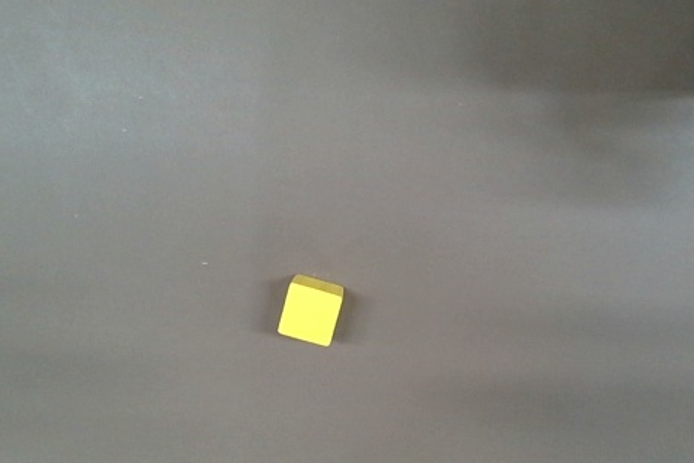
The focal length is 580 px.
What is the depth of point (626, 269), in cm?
56.5
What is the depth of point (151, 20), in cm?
52.1
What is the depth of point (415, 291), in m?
0.570
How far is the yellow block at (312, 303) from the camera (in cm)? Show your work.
Actual size ~ 5.6 cm
Opposite edges: (303, 339), (319, 280)
Size in the image = sqrt((319 - 303)**2 + (339 - 280)**2) = 61 px
Depth = focal length * actual size / size in the image = 580 * 5.6 / 61 = 53.2 cm
